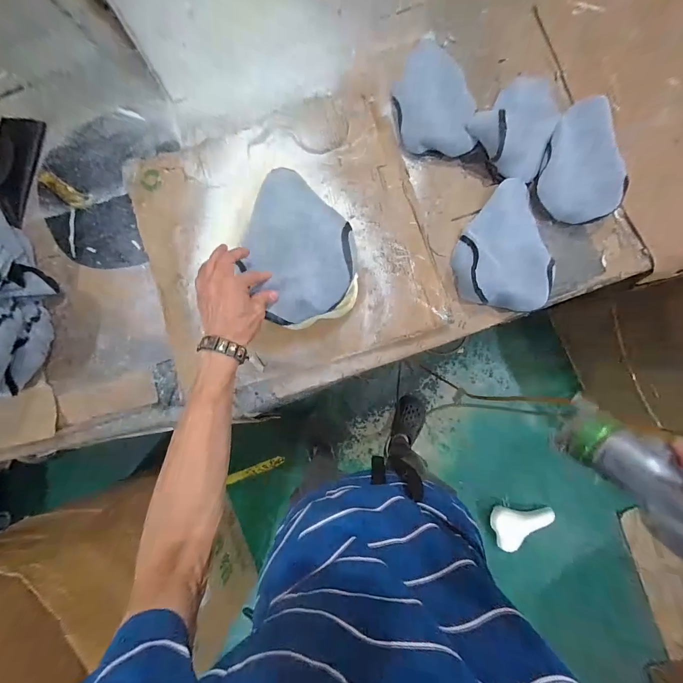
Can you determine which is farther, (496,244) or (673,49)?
(673,49)

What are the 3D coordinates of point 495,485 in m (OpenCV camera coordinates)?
(0.628, 0.590, 1.293)

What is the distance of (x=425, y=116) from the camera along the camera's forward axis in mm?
682

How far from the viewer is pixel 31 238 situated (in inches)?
28.51

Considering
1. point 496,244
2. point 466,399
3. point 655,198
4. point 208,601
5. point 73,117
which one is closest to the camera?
point 496,244

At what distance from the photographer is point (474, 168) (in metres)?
0.69

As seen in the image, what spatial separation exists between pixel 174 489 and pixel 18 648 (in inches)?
56.86

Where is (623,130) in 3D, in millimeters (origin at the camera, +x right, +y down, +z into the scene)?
(781, -584, 875)

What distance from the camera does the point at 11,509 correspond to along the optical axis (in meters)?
1.47

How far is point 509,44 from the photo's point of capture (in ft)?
2.44

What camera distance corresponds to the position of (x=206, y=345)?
0.40 meters

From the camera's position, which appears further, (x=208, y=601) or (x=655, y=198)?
(x=208, y=601)

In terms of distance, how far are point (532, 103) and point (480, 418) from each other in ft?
3.54

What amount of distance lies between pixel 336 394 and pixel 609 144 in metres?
1.13

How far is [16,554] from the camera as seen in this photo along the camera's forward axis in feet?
2.56

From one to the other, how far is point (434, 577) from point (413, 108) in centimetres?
83.0

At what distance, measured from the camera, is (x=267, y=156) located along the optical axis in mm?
690

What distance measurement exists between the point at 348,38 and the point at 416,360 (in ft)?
3.48

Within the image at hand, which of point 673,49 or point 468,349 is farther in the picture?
point 468,349

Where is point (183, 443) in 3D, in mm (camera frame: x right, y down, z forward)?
(-179, 116, 359)

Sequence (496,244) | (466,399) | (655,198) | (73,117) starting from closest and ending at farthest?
(496,244) < (73,117) < (655,198) < (466,399)

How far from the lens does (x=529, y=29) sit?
0.74m

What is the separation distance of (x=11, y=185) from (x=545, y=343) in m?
1.78
